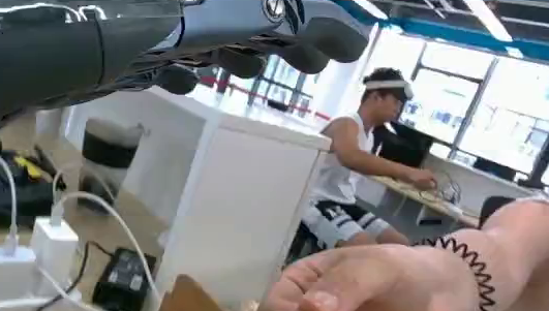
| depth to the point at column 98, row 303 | 47.8 cm |
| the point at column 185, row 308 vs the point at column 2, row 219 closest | the point at column 185, row 308 |
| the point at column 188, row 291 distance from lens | 32.6 cm |
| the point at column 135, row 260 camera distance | 53.2 cm |
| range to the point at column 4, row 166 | 57.5 cm |
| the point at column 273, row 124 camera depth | 51.0 cm |
